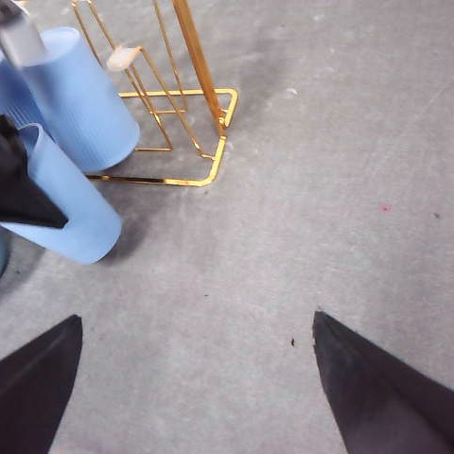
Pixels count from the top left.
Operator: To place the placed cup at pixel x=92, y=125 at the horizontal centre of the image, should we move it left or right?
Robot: right
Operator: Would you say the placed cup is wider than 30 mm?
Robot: Yes.
